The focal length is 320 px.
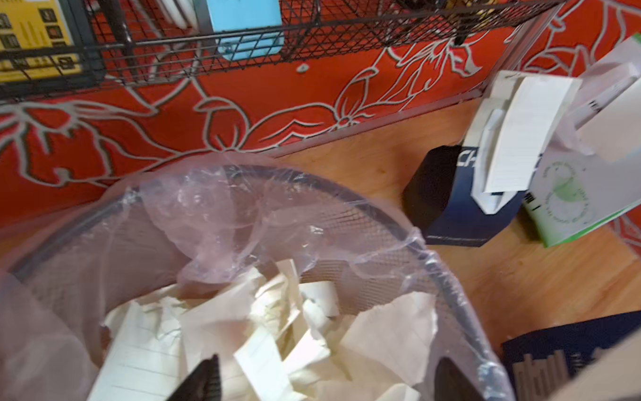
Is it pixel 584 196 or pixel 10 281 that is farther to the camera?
pixel 584 196

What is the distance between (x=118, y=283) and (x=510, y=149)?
42.7cm

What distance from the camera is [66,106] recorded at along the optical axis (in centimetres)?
34.2

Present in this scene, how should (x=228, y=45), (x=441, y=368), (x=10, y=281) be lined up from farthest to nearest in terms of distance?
(x=228, y=45) → (x=10, y=281) → (x=441, y=368)

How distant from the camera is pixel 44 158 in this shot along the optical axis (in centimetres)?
37.1

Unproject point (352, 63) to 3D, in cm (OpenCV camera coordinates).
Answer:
(5.3, -21.1, 51.7)

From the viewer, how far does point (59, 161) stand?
1.261 ft

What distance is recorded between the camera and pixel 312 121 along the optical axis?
1.883 feet

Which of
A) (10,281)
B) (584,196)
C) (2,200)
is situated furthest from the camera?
(584,196)

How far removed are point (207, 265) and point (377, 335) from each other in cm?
11.3

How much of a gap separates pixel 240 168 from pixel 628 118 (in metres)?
0.58

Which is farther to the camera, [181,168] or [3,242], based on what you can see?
[3,242]

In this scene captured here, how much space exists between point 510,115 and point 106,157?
1.653 feet

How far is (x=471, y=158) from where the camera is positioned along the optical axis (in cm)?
40.7

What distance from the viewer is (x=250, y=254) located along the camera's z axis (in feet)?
0.68

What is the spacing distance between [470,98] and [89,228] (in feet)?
2.79

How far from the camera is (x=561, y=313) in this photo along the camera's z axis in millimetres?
506

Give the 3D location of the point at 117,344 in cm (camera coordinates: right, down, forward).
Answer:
(-11.9, 7.9, 19.1)

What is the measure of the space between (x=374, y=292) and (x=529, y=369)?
311 millimetres

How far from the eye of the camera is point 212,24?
20.1 centimetres

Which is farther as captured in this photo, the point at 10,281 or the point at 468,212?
the point at 468,212

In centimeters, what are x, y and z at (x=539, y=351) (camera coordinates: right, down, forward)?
(26.4, 17.0, 38.0)

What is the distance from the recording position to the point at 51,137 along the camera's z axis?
358 millimetres
